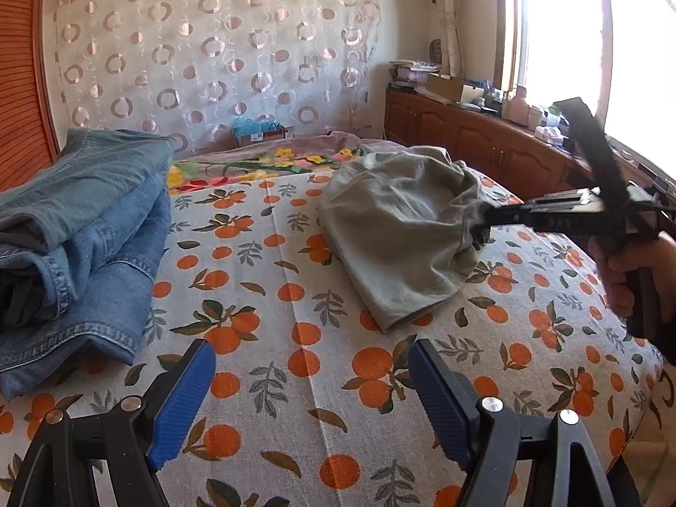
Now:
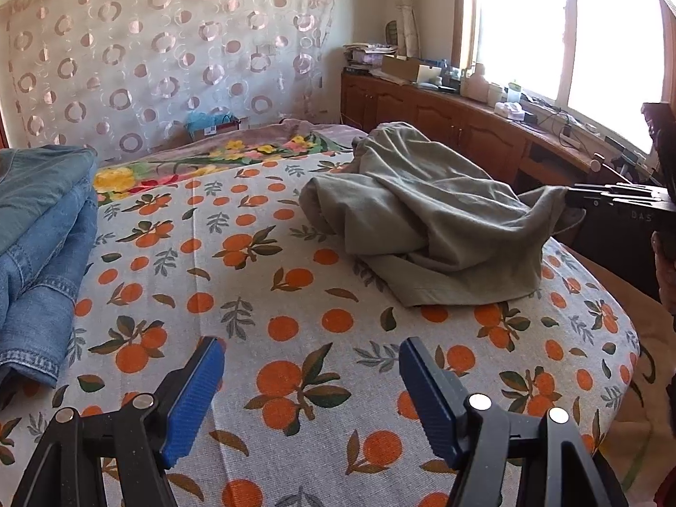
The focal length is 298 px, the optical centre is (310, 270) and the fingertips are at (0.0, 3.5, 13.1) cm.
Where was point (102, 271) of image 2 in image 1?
[180, 257]
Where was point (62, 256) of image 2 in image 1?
[141, 237]
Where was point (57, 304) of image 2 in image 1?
[138, 282]
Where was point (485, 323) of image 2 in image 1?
[538, 326]
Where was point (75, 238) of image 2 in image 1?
[153, 221]
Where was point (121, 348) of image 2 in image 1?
[209, 330]
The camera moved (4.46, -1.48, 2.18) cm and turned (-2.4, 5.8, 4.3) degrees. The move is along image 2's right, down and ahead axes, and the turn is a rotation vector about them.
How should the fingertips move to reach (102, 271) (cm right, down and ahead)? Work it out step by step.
Same point in image 1: (180, 257)
Lens distortion: too large to triangulate
Estimated depth ≈ 23.5 cm
Right of the camera ≈ -20.0 cm
Down from the camera ≈ 0.1 cm
Offset = (right, down, depth) - fingertips = (-20.0, 0.1, 23.5) - (0.0, 3.5, 13.1) = (-20.0, -3.4, 10.4) cm
Between the fingers? no
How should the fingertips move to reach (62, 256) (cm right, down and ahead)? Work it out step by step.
Same point in image 1: (141, 237)
Lens distortion: too large to triangulate
Estimated depth ≈ 19.9 cm
Right of the camera ≈ -22.3 cm
Down from the camera ≈ -1.3 cm
Offset = (right, down, depth) - fingertips = (-22.3, -1.3, 19.9) - (0.0, 3.5, 13.1) = (-22.3, -4.8, 6.8) cm
Between the fingers? no
